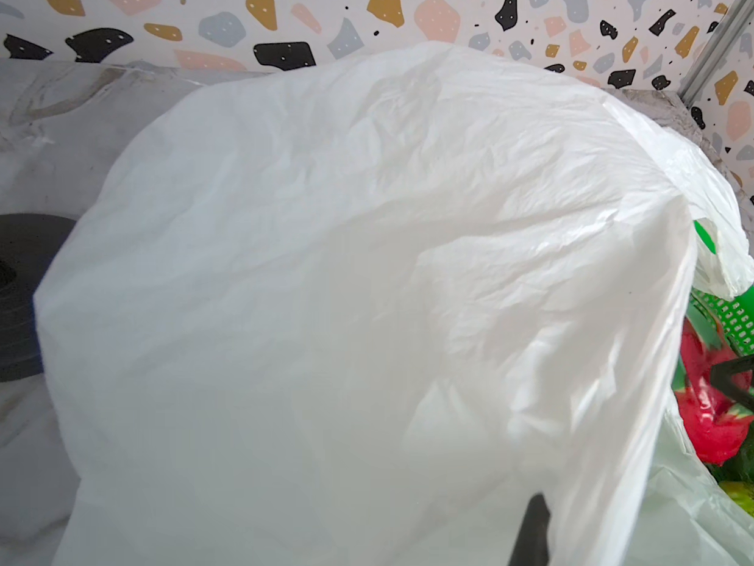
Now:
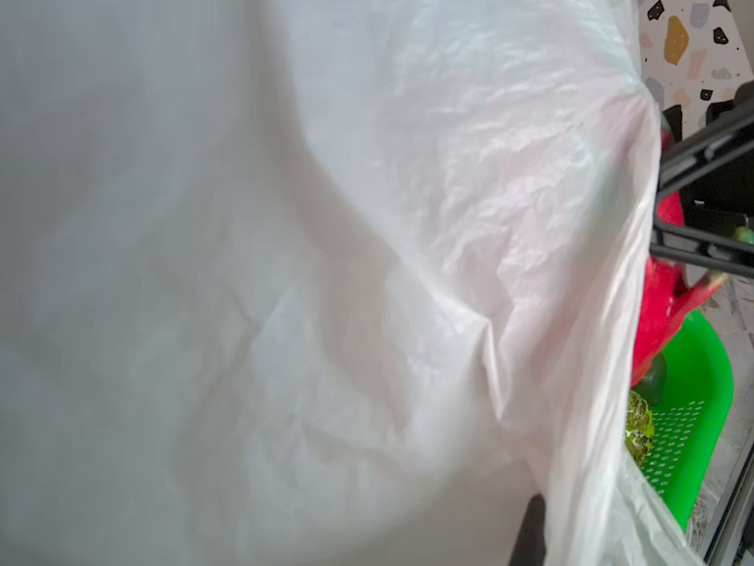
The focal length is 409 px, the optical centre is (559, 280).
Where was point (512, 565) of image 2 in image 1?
on the gripper
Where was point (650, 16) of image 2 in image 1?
out of view
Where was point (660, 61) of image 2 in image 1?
out of view
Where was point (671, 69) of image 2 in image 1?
out of view
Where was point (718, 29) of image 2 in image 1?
out of view
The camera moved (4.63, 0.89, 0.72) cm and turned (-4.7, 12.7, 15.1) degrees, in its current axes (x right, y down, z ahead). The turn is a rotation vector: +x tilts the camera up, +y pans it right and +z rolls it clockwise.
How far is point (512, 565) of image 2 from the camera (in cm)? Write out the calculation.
Match in image 1: it moves with the camera, so can't triangulate
Depth: about 7.0 cm
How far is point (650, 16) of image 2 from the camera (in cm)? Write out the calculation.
Match in image 1: out of view, so can't triangulate
Depth: about 63.3 cm
